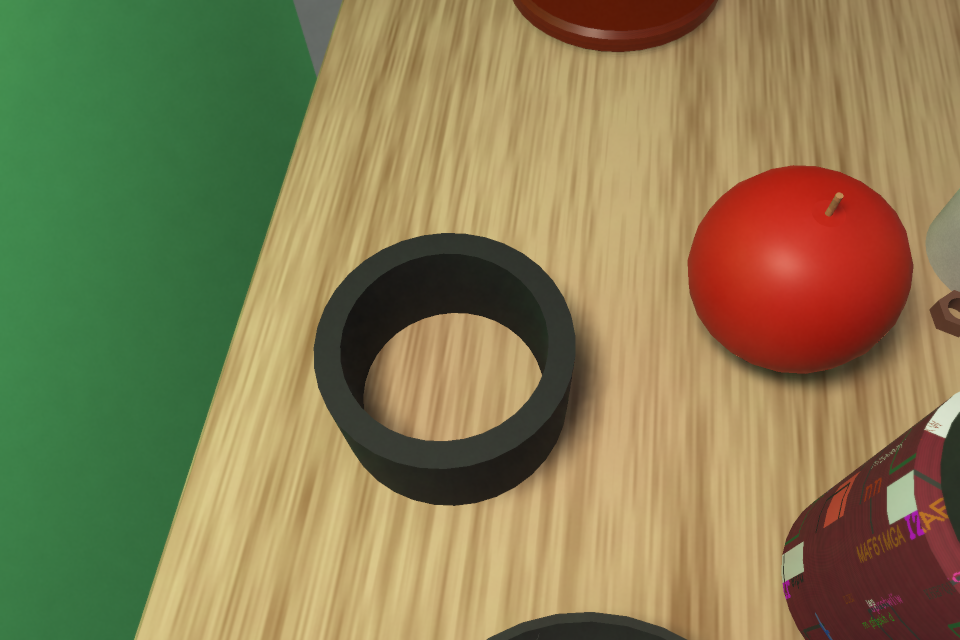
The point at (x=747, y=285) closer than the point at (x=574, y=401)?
Yes

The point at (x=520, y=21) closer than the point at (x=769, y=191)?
No

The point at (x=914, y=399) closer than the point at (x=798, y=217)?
No

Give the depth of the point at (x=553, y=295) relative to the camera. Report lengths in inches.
Measured from the camera, the point at (x=553, y=295) is 11.2 inches away.

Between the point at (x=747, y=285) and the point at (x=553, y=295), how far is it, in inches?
The distance of the point at (x=553, y=295) from the point at (x=747, y=285) is about 2.7 inches.

